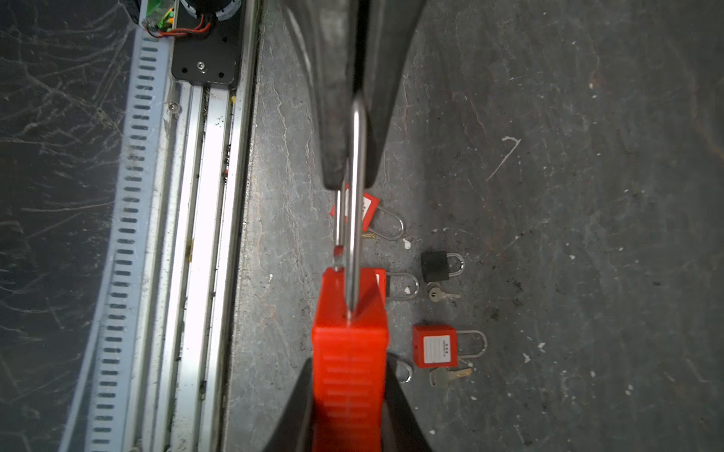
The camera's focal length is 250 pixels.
> Where does the key seen at [441, 375] sit laterally compared with the fingertips? I need it in centimeters. Digits only. Count left as positive.
-11.5
> In this wrist-cam shot, is the red padlock seen at [433, 338] right of the fingers? (Y/N)
Y
> Please estimate how far the red padlock seen at [433, 338] lies ahead of the gripper tips along its pointing axis. I need it in centimeters. Digits only.
13.8
> So how far away from us is the key seen at [441, 375] in this picture? I need it in centimeters. Digits only.
30.1
> In the hand cam, gripper up or down to aim squarely at the key seen at [441, 375]?
down
